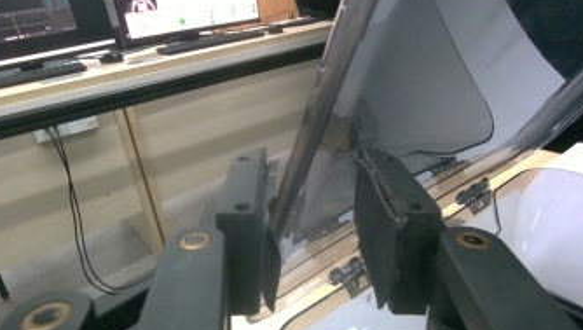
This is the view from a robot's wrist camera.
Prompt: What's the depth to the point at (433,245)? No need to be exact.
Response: about 0.08 m

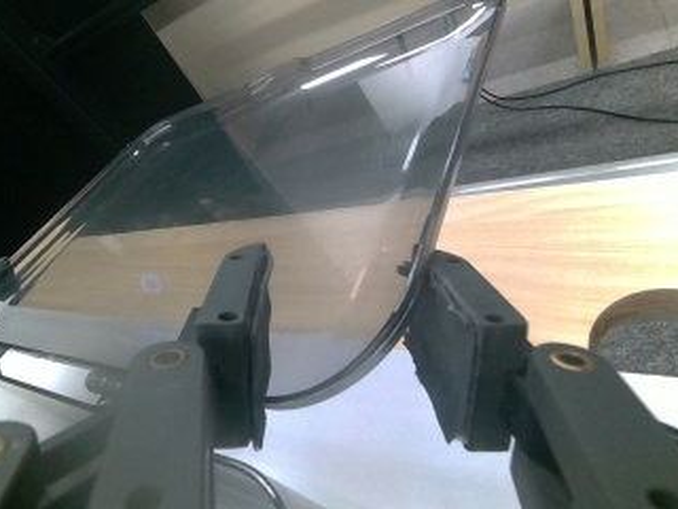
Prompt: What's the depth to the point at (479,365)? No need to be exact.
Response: about 0.07 m

